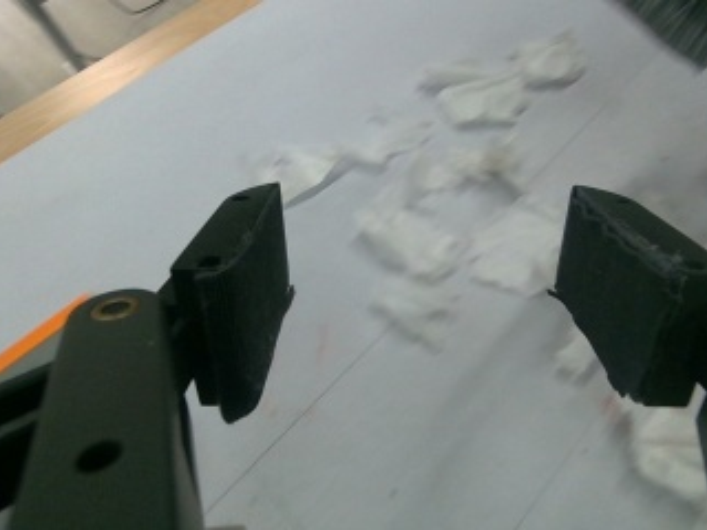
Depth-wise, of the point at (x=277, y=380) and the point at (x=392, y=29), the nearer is the point at (x=277, y=380).
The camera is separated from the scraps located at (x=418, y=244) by twenty-four centimetres.
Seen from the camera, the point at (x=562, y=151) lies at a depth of twenty-six centimetres.
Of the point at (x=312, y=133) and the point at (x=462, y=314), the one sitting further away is the point at (x=312, y=133).
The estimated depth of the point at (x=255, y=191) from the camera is eleven centimetres.
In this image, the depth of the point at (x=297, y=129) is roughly thirty-two centimetres.
